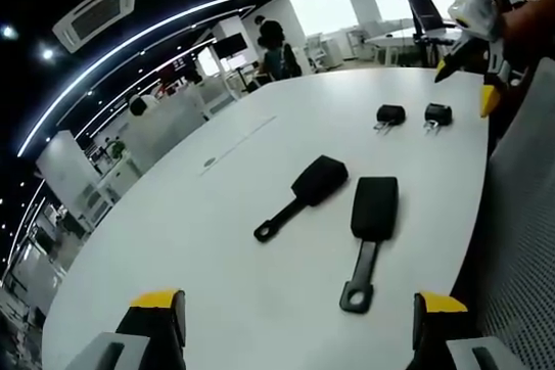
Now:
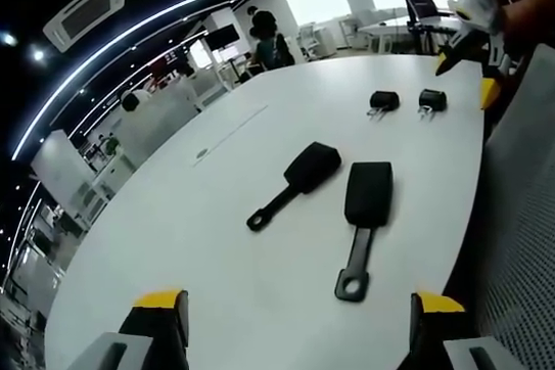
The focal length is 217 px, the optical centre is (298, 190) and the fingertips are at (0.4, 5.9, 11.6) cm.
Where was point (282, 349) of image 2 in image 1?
[286, 357]
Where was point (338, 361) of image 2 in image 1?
out of view
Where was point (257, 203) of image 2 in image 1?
[263, 215]
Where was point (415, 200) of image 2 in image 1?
[419, 215]
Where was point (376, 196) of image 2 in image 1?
[382, 211]
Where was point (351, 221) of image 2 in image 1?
[356, 234]
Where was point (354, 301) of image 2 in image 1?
[358, 312]
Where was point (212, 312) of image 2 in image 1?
[215, 318]
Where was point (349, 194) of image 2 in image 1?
[355, 208]
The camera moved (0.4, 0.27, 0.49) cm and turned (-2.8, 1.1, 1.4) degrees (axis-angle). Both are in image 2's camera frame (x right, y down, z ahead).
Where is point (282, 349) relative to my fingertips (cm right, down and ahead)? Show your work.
Match in image 1: (286, 357)
Lens distortion: too large to triangulate
Depth by eye ~ 16.2 cm
Right of the camera ~ -1.5 cm
Down from the camera ~ 14.7 cm
From the fingertips = (right, down, depth) - fingertips = (-1.5, 14.7, 16.2) - (0.4, 5.9, 11.6) = (-1.9, 8.8, 4.6) cm
Between the fingers? no
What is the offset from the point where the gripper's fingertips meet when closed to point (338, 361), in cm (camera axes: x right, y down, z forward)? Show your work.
Match in image 1: out of view, so can't triangulate
Depth by eye ~ 13.9 cm
Right of the camera ~ 3.4 cm
Down from the camera ~ 14.4 cm
From the fingertips = (right, down, depth) - fingertips = (3.4, 14.4, 13.9) - (0.4, 5.9, 11.6) = (3.0, 8.5, 2.3) cm
Between the fingers? no
